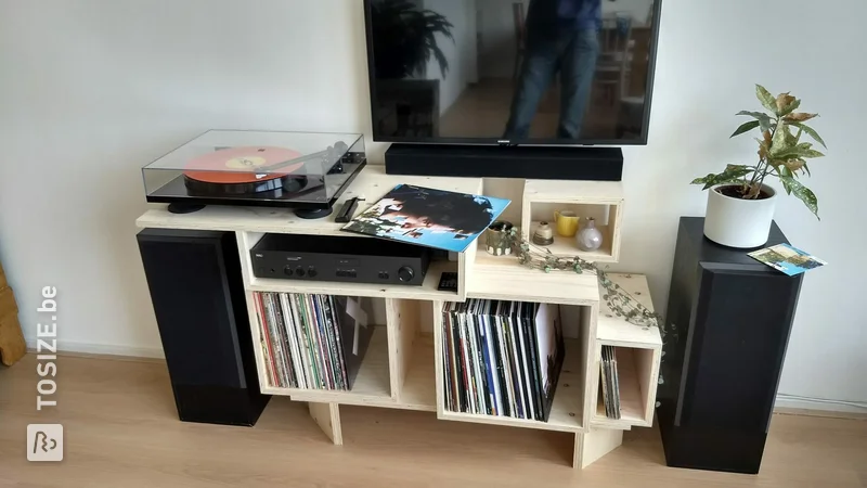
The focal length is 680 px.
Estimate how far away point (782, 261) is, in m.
1.519
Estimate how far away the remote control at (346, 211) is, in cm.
157.9
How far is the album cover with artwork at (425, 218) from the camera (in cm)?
154.9
